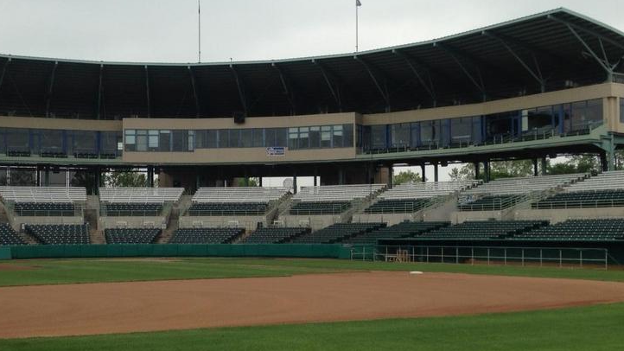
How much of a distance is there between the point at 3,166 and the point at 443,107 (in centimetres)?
4454

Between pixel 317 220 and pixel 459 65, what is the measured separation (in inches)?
723

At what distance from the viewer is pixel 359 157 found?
248 ft

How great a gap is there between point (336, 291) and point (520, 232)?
26837mm

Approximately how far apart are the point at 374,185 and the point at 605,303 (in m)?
54.2

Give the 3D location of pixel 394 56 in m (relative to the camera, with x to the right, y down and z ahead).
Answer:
(7.22, -10.43, 68.73)

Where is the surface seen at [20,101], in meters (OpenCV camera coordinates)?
(-29.47, -7.47, 77.05)

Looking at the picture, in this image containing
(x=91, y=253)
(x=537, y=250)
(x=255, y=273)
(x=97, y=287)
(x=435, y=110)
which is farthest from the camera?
(x=435, y=110)

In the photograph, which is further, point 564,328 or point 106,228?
point 106,228

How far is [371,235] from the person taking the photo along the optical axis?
2393 inches

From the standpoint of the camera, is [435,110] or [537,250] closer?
[537,250]

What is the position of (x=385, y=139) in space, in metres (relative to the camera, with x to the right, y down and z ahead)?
(7.20, -3.54, 77.24)

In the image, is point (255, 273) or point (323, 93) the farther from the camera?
point (323, 93)

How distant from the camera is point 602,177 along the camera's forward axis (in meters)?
59.8

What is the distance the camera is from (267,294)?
26775mm

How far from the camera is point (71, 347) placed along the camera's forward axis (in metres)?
13.8

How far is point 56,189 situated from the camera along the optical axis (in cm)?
7676

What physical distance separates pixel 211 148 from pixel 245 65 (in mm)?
10360

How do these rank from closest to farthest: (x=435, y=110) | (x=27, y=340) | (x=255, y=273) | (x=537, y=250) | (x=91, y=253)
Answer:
(x=27, y=340)
(x=255, y=273)
(x=537, y=250)
(x=91, y=253)
(x=435, y=110)

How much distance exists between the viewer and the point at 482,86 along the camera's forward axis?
6984 centimetres

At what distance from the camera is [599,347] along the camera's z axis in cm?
1340

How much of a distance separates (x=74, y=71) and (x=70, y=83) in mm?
2776

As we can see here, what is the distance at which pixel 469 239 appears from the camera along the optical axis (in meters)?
50.2
